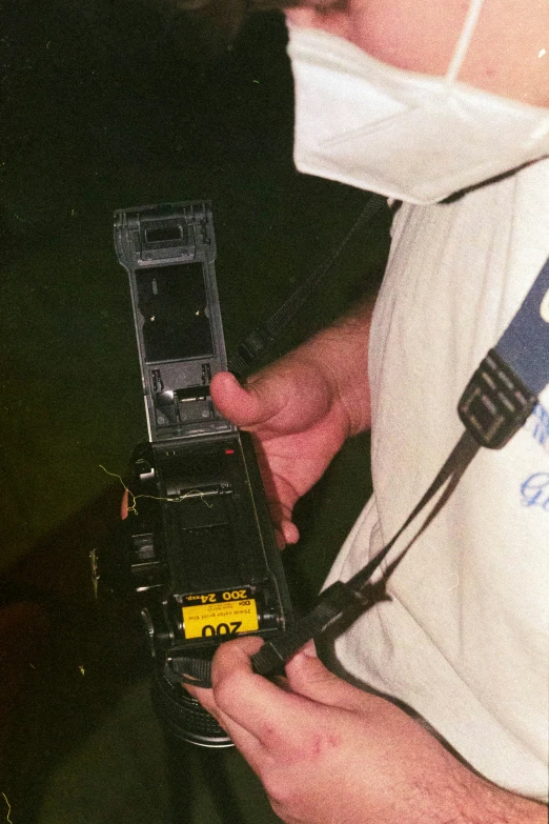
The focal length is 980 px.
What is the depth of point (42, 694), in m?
0.68
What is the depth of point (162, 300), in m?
0.52
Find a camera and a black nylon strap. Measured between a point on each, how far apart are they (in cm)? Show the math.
Camera: at (190, 470), depth ≈ 48.8 cm
Black nylon strap: at (341, 590), depth ≈ 41.9 cm
Difference in the image plane ≈ 8.4 cm
Depth difference = 48.8 - 41.9 = 6.9 cm
Straight-line distance = sqrt(difference in the image plane^2 + depth difference^2) = sqrt(8.4^2 + 6.9^2) = 10.9 cm
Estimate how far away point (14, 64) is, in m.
0.71
